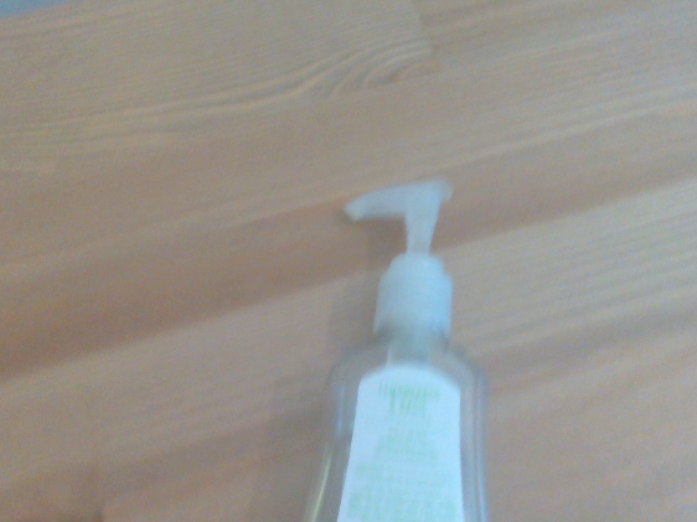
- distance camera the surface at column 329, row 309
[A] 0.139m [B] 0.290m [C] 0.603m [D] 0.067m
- B
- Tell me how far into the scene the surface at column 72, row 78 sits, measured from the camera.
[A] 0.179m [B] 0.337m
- B
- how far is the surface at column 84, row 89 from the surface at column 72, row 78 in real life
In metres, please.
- 0.009m
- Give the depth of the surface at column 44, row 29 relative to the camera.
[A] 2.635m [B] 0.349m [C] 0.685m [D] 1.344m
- B
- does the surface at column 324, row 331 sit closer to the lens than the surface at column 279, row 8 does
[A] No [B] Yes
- B
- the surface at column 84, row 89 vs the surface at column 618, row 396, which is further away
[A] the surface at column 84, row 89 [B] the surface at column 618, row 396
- A
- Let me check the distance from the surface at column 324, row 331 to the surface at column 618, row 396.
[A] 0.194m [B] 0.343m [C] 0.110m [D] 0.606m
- C
